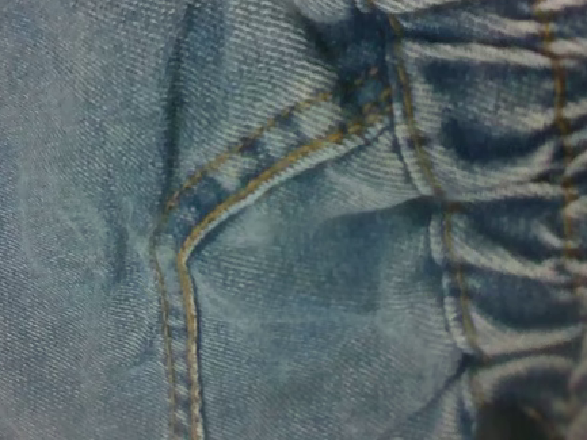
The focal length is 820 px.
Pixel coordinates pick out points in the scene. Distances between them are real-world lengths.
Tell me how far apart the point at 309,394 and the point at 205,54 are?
6.7cm

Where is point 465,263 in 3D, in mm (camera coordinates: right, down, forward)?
(26, 7, 129)

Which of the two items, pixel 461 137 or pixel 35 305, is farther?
pixel 35 305

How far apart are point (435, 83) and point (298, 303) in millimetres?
50

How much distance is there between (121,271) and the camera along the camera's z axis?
0.18 meters

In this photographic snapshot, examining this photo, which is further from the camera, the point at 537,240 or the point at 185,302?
the point at 185,302

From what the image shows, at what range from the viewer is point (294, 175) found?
14.2 cm

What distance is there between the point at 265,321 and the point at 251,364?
12mm

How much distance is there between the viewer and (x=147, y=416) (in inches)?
7.36

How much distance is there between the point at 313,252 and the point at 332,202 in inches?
0.47

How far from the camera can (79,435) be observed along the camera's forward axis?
0.20 meters

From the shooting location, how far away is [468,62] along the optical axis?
124mm

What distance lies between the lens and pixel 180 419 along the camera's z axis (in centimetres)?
18.1

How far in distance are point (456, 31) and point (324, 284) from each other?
5.0 cm

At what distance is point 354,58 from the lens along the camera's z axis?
0.439 ft

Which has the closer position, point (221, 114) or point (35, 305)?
point (221, 114)

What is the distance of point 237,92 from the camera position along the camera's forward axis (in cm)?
14.3

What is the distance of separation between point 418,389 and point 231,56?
0.07 metres

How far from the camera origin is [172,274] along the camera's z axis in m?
0.17

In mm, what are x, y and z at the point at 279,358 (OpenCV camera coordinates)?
(-3, 27, 162)

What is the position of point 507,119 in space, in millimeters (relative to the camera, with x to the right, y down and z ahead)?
(31, -14, 122)
